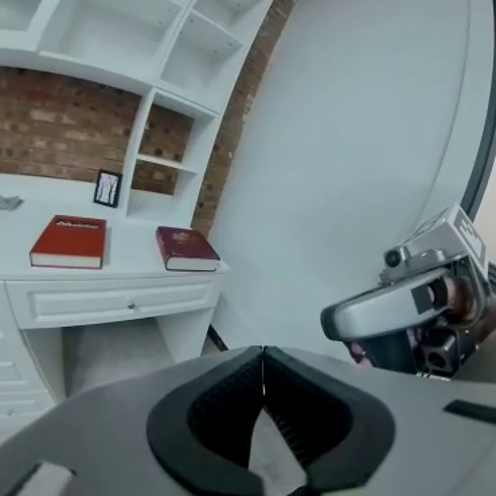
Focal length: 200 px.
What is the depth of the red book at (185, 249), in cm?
59.3
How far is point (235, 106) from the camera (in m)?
1.044
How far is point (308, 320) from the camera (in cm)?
82.1
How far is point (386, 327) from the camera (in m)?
0.110
